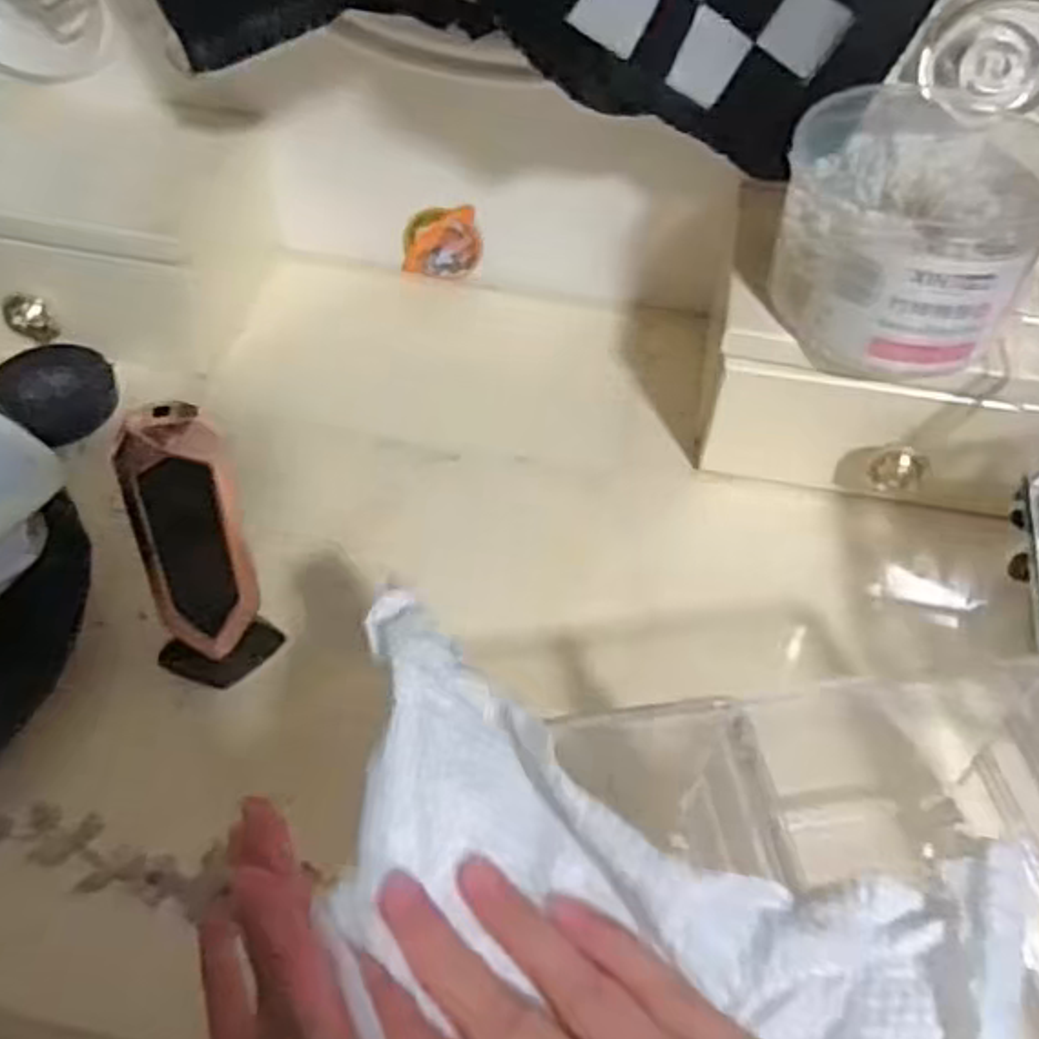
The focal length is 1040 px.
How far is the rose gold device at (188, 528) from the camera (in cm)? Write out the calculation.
Endpoints: (137, 412), (233, 687)
Actual size ≈ 11.6 cm
Size in the image = √((233 − 137)² + (687 − 412)²) = 291 px
Distance from the camera = focal length × actual size ÷ size in the image = 1040 × 11.6 ÷ 291 = 41.5 cm
